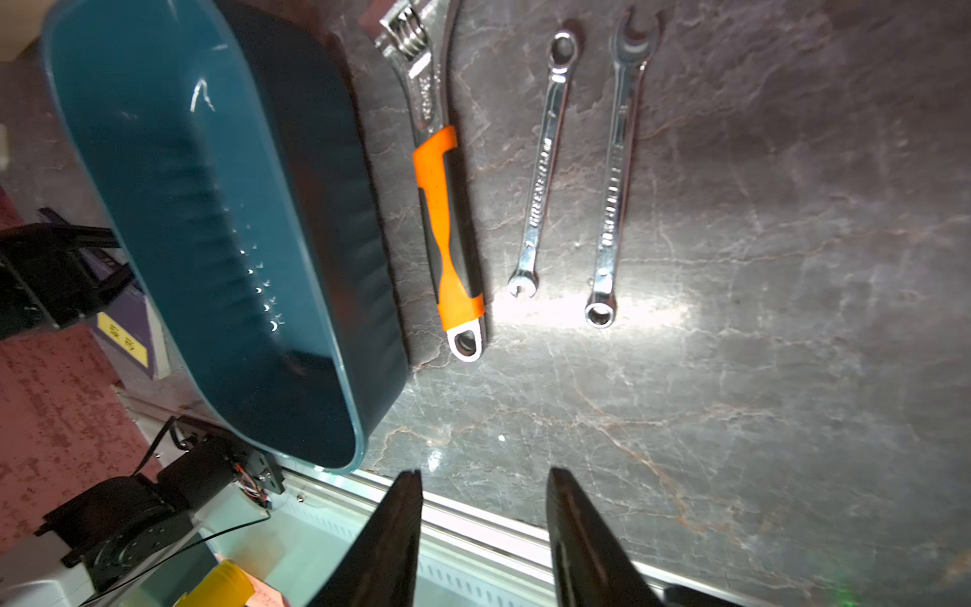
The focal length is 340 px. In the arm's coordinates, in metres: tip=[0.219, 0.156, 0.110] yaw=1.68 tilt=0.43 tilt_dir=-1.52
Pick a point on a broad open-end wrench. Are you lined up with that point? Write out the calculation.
Broad open-end wrench: pixel (632, 51)
Spot straight below the gripper: (565, 318)
Gap right in the image: about 0.014 m
Gap up in the image: about 0.110 m
Image right, in the arm's axes = (cos(yaw), sin(yaw)) = (cos(1.68), sin(1.68)) = (-0.109, 0.994)
Image up, in the arm's axes = (-sin(yaw), cos(yaw)) = (-0.994, -0.109)
Move = gap right * image right + gap up * image up = 0.014 * (-0.109, 0.994) + 0.110 * (-0.994, -0.109) = (-0.111, 0.002) m
Goal = tip + move = (0.219, 0.156) + (-0.111, 0.002) = (0.108, 0.158) m
Distance to move = sqrt((-0.111)^2 + 0.002^2) = 0.111 m
Lined up (within 0.02 m)? 0.111 >= 0.02, so no
